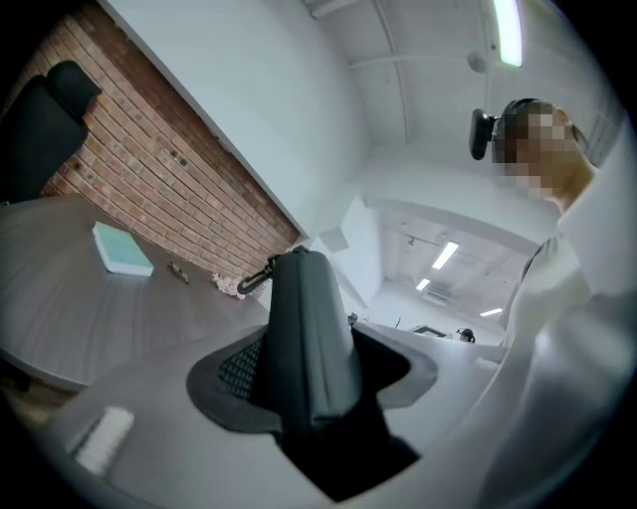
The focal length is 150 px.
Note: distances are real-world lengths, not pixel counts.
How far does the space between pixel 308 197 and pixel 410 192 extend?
3.393 ft

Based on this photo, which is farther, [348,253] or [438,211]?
[348,253]

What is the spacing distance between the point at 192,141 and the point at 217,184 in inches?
11.12

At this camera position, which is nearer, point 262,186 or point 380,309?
point 262,186

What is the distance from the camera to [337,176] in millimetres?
1432

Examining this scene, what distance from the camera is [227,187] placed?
80.7cm

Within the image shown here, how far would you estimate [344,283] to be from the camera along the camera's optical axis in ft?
9.349

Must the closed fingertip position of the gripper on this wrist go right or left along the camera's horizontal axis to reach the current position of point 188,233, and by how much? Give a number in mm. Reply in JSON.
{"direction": "left", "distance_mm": 730}

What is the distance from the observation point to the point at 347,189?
4.886 feet

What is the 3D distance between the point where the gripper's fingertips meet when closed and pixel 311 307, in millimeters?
21

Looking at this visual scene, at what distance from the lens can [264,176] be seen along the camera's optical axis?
84.4 centimetres

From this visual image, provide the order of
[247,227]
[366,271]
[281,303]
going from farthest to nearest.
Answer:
[366,271]
[247,227]
[281,303]

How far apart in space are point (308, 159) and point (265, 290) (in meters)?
1.171

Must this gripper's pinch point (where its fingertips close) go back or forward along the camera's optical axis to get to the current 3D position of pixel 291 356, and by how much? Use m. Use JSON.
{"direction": "back", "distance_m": 0.032}

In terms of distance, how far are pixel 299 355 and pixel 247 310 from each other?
0.770 meters

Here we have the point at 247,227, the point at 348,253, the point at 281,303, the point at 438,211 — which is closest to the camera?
the point at 281,303

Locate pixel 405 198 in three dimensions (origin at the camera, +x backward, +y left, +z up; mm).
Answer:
(-1309, -894, 525)

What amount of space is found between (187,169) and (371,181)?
1.679 metres

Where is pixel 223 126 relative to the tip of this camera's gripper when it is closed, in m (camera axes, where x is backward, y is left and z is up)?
(-0.440, 0.464, 0.677)

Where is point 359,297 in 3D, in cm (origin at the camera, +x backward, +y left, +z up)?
(-380.4, -119.0, -123.8)

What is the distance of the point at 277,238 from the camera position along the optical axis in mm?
1254

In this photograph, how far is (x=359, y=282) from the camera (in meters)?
3.155

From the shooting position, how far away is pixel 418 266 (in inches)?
160.87

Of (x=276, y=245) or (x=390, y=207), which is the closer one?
(x=276, y=245)

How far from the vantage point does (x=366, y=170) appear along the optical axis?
166.6cm

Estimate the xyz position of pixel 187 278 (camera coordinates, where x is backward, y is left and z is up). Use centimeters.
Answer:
(-54.0, 56.0, -12.2)

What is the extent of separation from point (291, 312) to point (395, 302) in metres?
6.591
